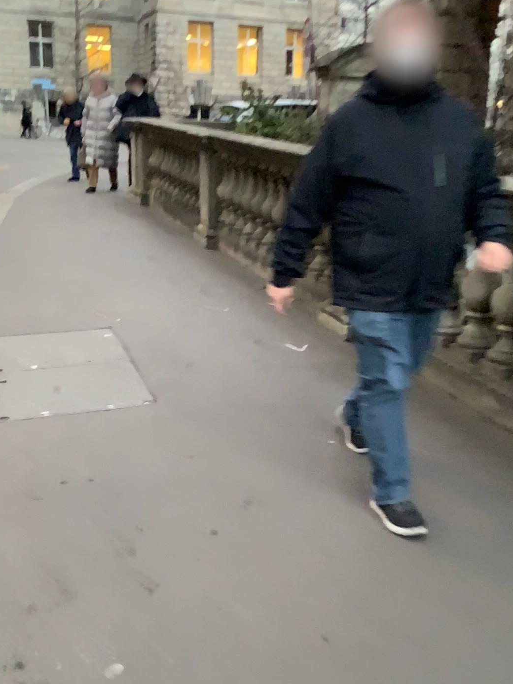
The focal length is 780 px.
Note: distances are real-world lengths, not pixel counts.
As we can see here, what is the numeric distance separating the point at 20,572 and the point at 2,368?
197 cm

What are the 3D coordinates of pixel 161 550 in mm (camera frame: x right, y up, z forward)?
(-304, -668, 2498)

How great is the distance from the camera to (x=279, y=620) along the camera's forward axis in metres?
2.17

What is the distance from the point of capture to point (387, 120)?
2.59m

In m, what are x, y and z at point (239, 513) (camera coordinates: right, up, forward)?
(-0.06, -0.60, 2.73)

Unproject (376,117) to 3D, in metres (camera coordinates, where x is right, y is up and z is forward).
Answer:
(0.40, 0.74, 2.60)

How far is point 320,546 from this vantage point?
253cm

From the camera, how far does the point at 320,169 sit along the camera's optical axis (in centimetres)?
267

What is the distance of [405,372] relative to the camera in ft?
9.23

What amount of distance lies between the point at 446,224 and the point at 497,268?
1.09 m

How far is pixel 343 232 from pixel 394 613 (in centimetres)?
124

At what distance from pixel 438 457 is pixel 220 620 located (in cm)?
137

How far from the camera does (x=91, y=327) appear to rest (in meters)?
4.87

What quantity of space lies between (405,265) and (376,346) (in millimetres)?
296

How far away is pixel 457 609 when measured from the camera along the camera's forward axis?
221 centimetres

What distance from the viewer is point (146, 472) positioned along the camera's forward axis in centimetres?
302

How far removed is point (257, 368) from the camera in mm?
4187

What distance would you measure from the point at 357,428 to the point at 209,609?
96 cm
